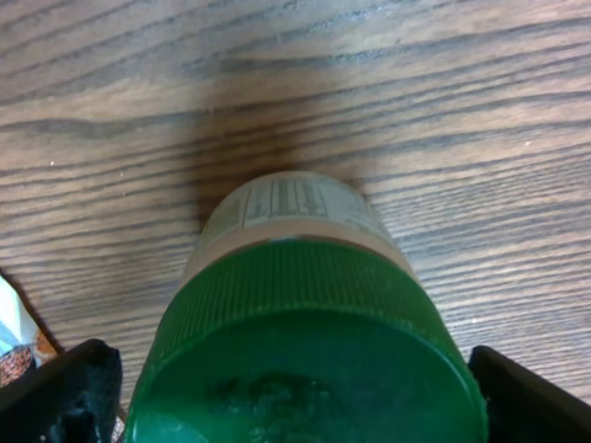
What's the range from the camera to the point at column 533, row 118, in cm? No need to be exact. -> roughly 13 centimetres
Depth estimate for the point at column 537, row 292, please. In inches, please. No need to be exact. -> roughly 6 inches
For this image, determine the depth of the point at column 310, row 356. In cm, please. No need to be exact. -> roughly 6 centimetres
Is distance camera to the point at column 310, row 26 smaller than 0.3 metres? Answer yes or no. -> yes
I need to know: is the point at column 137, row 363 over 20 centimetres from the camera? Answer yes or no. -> no
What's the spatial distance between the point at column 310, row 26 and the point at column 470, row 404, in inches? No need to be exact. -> roughly 4 inches
